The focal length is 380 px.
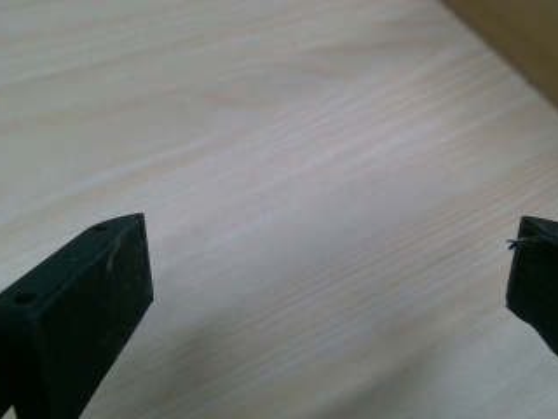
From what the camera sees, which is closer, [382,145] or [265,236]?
[265,236]

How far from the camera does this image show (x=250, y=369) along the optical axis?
107 mm

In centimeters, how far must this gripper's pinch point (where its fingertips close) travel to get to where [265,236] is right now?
2.4

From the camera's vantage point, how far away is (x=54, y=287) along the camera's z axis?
6.3cm

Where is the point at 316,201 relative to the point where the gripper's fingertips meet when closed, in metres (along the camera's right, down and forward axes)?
(-0.001, -0.010, 0.022)

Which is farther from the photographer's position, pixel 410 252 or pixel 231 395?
pixel 410 252

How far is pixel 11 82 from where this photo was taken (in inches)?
6.42

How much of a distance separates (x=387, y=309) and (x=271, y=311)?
1.42 inches

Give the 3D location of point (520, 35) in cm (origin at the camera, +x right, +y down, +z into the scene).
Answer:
(10.9, -7.8, 16.4)

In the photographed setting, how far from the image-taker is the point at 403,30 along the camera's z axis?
0.18m

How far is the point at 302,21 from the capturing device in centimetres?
18.7

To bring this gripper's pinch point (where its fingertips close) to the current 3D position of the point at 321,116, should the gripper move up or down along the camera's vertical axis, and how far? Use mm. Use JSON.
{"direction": "up", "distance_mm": 46}

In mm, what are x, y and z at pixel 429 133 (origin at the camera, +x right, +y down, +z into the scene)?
(62, -31, 152)

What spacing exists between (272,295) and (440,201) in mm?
70

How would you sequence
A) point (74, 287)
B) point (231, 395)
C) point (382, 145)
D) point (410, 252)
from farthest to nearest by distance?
1. point (382, 145)
2. point (410, 252)
3. point (231, 395)
4. point (74, 287)

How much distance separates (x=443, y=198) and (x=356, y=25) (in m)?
0.10

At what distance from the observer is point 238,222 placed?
13.1 centimetres

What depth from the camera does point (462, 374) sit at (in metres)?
0.11

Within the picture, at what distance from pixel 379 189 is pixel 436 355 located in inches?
2.31

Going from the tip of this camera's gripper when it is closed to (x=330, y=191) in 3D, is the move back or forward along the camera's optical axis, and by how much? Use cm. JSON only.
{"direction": "forward", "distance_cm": 2.4}

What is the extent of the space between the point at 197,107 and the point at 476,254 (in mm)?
120

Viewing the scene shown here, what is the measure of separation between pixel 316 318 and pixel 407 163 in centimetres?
7.0

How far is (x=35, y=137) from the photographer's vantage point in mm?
149

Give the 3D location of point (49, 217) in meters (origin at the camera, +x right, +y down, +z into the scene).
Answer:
(-0.078, 0.003, 0.131)

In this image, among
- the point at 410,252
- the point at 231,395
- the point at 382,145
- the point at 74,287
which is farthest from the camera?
the point at 382,145

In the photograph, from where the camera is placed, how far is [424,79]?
0.17 m

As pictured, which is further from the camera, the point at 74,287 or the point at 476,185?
the point at 476,185
